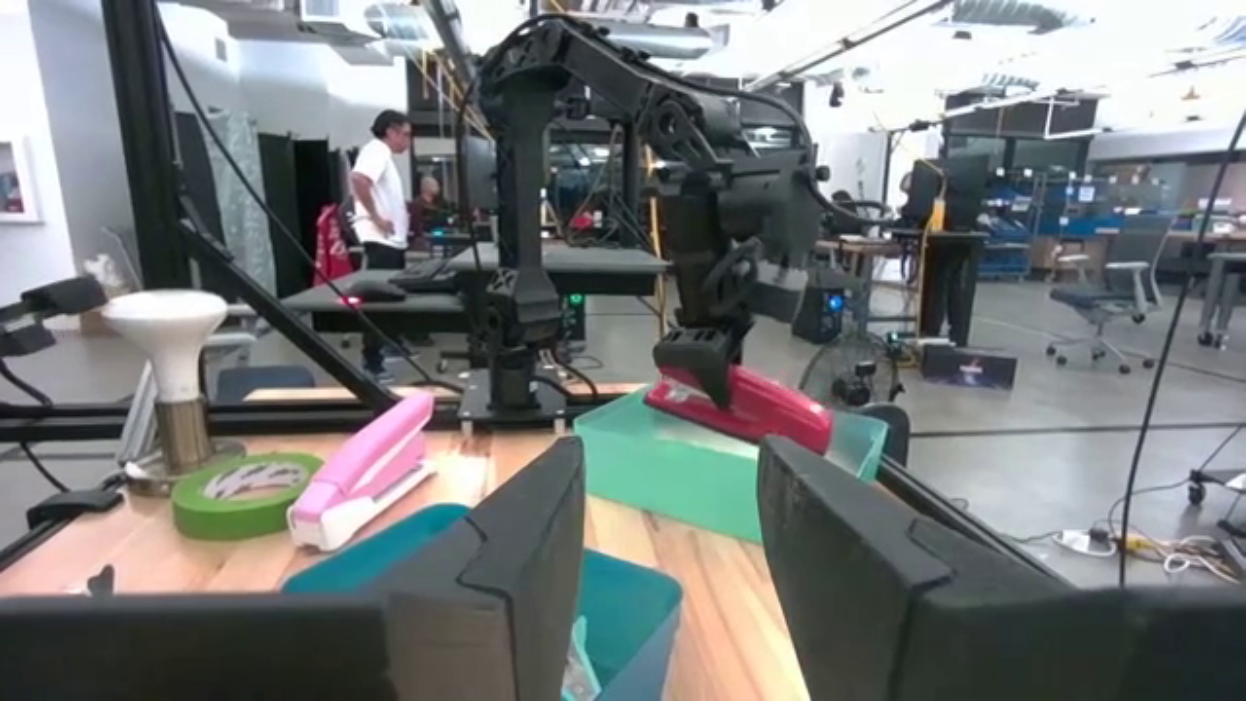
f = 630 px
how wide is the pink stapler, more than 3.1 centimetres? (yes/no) Yes
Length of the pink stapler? 14.3 centimetres
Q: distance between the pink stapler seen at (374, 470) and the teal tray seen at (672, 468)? 25.0 centimetres
